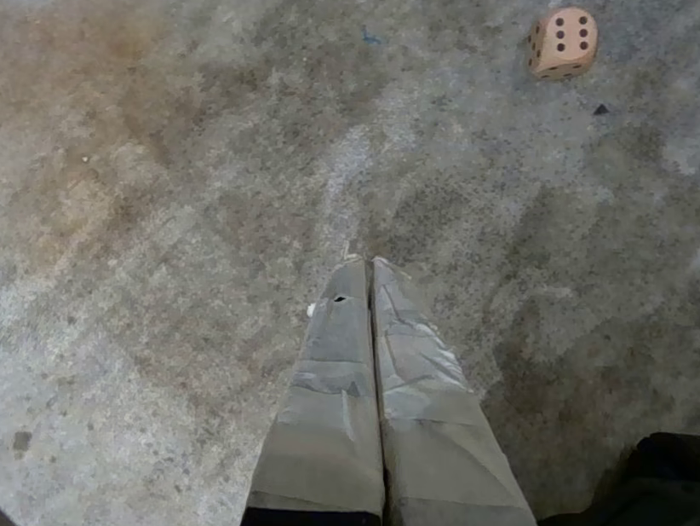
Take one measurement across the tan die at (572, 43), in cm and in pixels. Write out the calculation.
Physical size ≈ 5.9 cm
Edge pixels: (529, 43), (596, 43)
Size in the image = 596 - 529 = 67 px
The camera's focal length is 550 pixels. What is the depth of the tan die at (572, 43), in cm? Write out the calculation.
Distance = focal length × physical size / size in the image = 550 × 5.9 / 67 = 48.4 cm
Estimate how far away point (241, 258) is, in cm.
57.2
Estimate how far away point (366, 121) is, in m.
0.56
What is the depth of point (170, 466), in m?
0.58
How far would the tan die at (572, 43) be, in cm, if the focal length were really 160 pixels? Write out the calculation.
Distance = focal length × physical size / size in the image = 160 × 5.9 / 67 = 14.1 cm
